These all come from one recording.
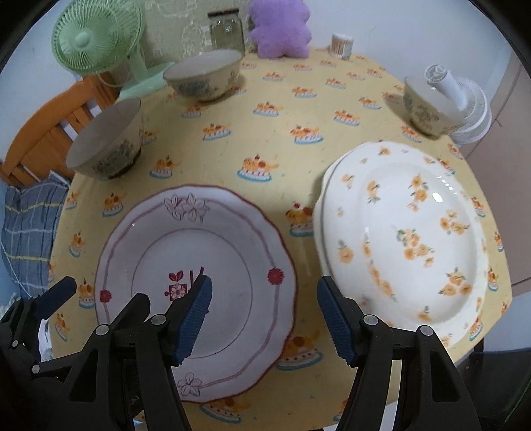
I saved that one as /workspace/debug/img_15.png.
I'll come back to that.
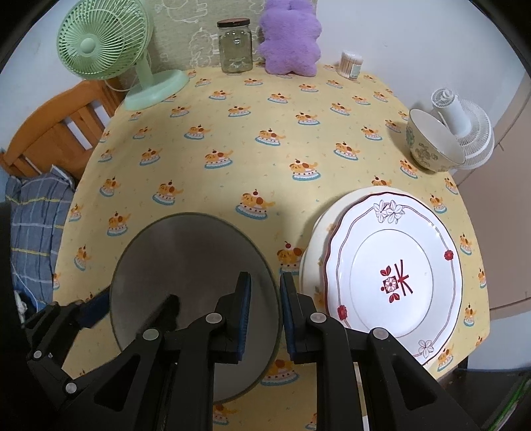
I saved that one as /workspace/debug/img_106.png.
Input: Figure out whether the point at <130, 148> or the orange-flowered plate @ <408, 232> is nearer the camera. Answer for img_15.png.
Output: The orange-flowered plate @ <408, 232>.
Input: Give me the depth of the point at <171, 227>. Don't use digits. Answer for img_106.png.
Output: One hundred thirty-four millimetres.
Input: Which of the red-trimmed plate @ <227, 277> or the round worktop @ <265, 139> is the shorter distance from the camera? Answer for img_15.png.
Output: The red-trimmed plate.
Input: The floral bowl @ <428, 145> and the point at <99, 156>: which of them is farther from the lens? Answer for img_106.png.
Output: The point at <99, 156>.
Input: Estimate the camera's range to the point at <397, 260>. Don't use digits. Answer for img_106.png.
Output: One hundred seventy-nine millimetres.
